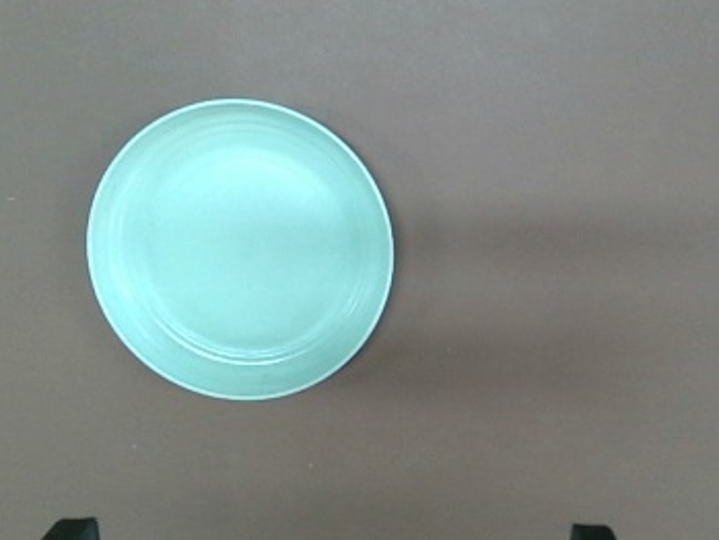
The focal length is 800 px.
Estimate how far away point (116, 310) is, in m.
0.527
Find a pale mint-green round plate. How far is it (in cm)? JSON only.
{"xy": [242, 260], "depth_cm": 53.4}
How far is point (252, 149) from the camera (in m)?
0.518
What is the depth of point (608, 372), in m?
0.546
